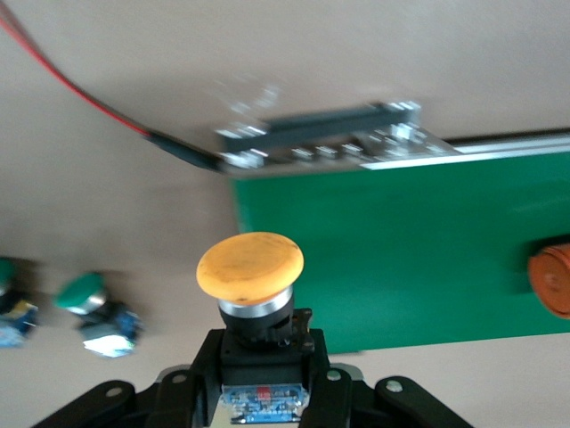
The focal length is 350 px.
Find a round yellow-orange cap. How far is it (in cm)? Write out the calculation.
Location: (248, 267)
Edges: (200, 285), (300, 251)
Size in pixels = √((300 − 200)² + (285 − 251)²) = 106 px
Physical size ≈ 3.7 cm
Depth = focal length × physical size / size in pixels = 350 × 3.7 / 106 = 12.2 cm
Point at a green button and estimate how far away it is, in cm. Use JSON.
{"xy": [74, 294], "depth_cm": 28.8}
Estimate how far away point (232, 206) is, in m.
0.282
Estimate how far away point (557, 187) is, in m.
0.205
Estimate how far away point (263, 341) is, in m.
0.127
